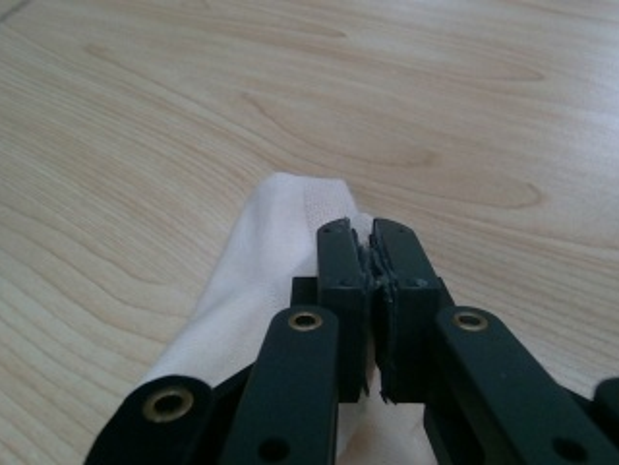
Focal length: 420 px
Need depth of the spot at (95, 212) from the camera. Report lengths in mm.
182 mm.
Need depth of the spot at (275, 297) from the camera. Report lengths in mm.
111 mm.
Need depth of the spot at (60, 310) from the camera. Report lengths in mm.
159 mm.
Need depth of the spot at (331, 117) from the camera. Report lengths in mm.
187 mm.
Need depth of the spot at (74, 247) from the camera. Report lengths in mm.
174 mm.
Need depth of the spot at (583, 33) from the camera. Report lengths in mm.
188 mm.
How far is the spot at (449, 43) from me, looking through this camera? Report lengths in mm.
200 mm.
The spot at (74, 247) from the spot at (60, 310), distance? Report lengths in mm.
28 mm.
